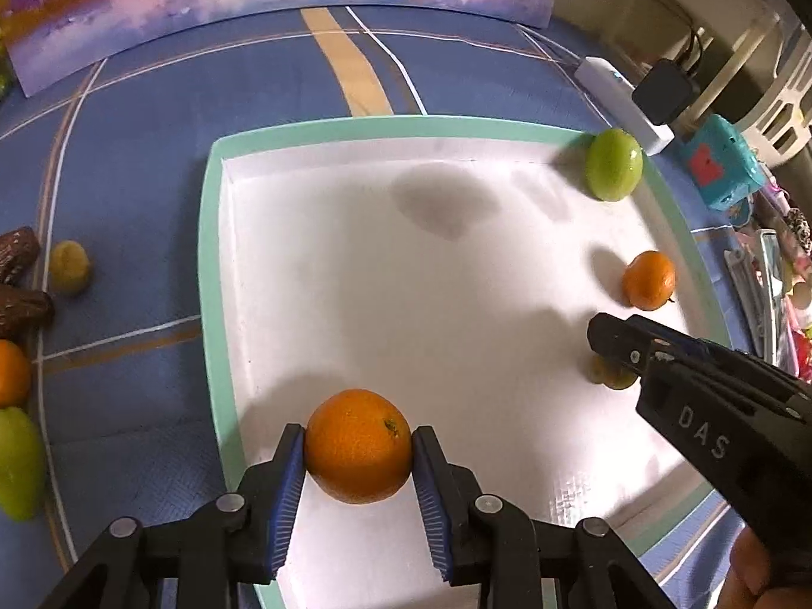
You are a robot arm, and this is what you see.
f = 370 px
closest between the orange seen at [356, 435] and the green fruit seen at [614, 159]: orange
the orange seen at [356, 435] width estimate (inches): 1.3
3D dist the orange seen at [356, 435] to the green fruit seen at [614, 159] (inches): 8.4
